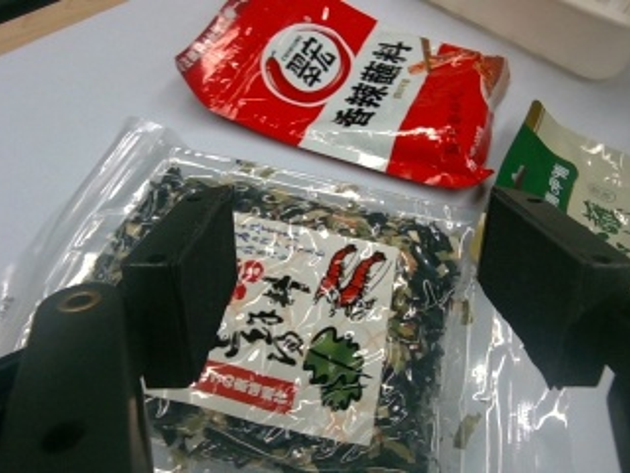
- So how far away from us is the packet at [310, 326] in this picture (meters)? No need to be exact.
- The distance between the lens and the packet at [310, 326] is 0.20 m.
- If I drew a straight line from the packet at [310, 326] to the white sheet at [16, 178], how long would it be (meters)? No need to be exact.
- The segment joining the packet at [310, 326] and the white sheet at [16, 178] has a length of 0.20 m.
- is the white sheet at [16, 178] further away than 0.11 m from cam
Reply YES or NO.
- YES
- What distance separates the point at [28, 103] from the point at [26, 326] (meters)? No need to be exact.
- The straight-line distance between the point at [28, 103] and the point at [26, 326] is 0.17 m.
- If I drew a straight line from the point at [469, 263] to the point at [542, 339], how long would it be (meters)? No need to be exact.
- The actual distance between the point at [469, 263] and the point at [542, 339] is close to 0.15 m.
